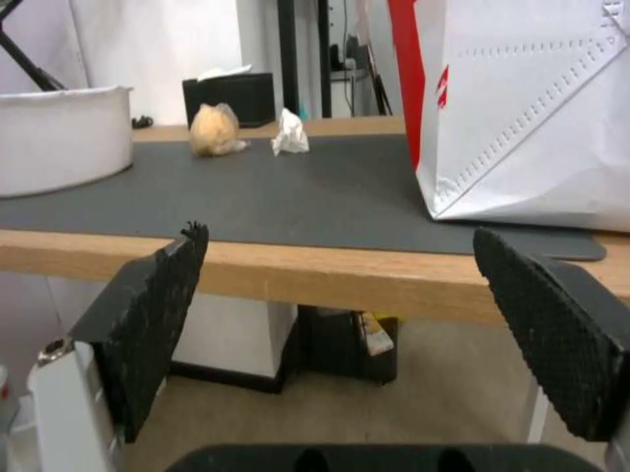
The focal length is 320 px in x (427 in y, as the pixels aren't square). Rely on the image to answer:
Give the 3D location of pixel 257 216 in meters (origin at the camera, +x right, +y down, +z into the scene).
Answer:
(-0.057, -0.014, 0.310)

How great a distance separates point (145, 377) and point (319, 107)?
1.56 m

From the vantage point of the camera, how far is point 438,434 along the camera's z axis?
1.02 m

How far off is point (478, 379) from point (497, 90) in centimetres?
117.8

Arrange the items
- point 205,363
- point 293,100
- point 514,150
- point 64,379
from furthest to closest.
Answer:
1. point 205,363
2. point 293,100
3. point 514,150
4. point 64,379

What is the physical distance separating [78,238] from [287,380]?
0.99 metres

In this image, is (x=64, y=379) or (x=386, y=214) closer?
(x=64, y=379)

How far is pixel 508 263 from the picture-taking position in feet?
0.34

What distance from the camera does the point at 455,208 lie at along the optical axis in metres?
0.25

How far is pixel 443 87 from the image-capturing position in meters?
0.24

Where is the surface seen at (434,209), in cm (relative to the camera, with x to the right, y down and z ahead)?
(9.5, -1.6, 25.9)

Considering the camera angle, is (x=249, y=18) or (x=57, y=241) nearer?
(x=57, y=241)

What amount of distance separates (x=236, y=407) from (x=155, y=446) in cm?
26.8

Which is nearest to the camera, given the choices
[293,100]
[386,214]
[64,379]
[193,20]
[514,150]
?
[64,379]

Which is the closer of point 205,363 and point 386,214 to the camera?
point 386,214

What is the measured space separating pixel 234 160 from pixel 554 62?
0.41 meters

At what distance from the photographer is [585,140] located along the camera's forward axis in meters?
0.21

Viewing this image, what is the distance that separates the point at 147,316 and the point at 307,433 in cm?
105.8

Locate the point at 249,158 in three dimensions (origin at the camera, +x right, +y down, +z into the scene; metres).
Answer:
(-0.105, -0.091, 0.505)

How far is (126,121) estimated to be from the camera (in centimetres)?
49.1

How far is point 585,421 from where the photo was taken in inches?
2.92

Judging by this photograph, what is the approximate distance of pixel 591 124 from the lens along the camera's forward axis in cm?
20.6

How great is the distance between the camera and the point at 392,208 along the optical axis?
29.6 centimetres
